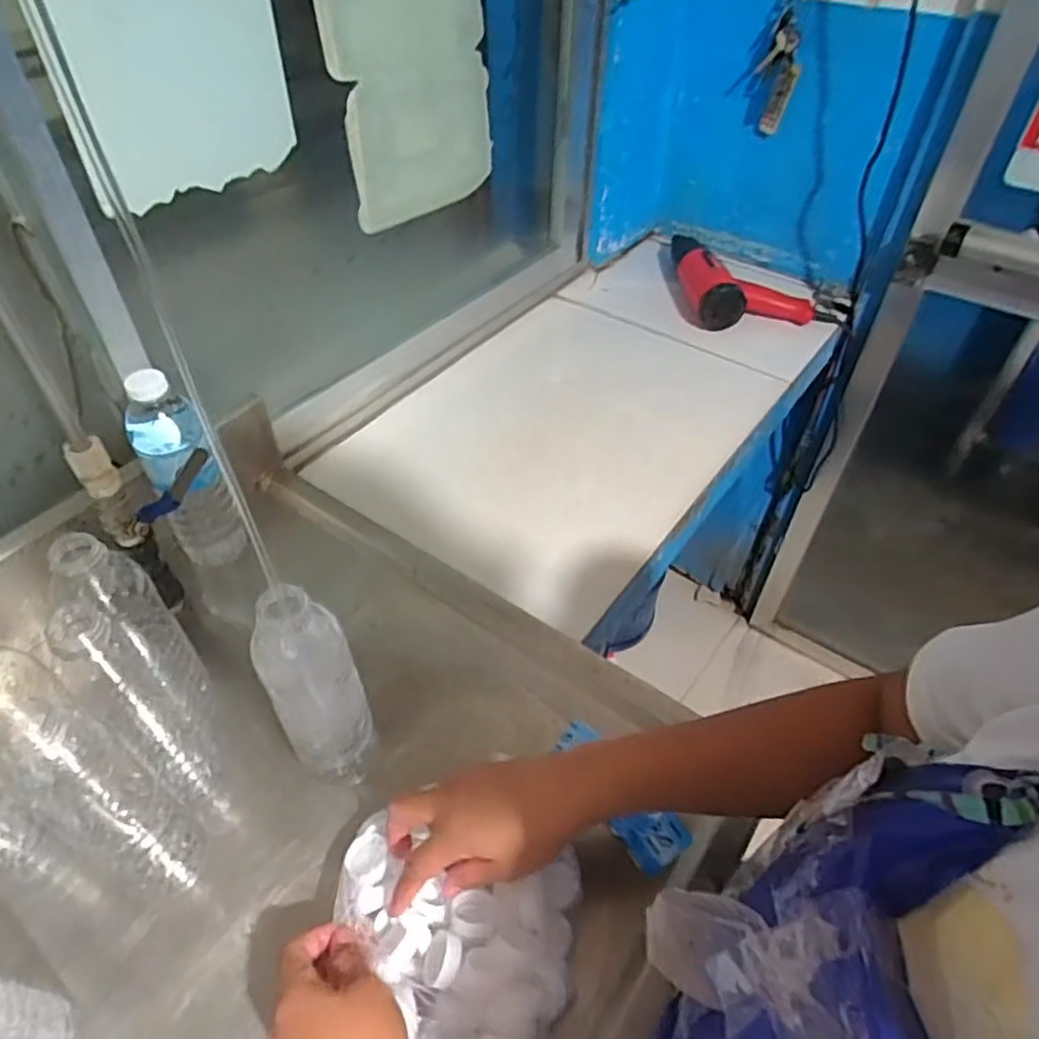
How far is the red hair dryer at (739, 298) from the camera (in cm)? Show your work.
Opposite edges: (670, 252), (850, 323)
Physical size ~ 31.4 cm
Size in the image = sqrt((850 - 670)**2 + (323 - 252)**2) = 193 px
Focal length ~ 690 px
Depth = focal length * physical size / size in the image = 690 * 31.4 / 193 = 112.3 cm
